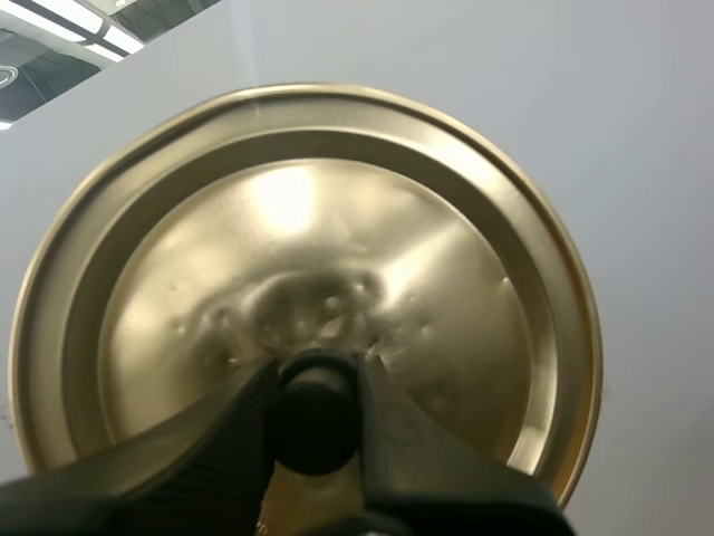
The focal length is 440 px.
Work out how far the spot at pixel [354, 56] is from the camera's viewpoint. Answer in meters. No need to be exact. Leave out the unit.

0.29

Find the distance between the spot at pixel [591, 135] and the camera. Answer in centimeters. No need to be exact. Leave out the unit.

30

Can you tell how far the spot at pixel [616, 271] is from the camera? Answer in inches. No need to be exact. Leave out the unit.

11

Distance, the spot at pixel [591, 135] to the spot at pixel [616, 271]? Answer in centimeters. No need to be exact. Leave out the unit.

10

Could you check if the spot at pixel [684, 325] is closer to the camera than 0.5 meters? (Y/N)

Y

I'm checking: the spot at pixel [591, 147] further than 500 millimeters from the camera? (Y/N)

N

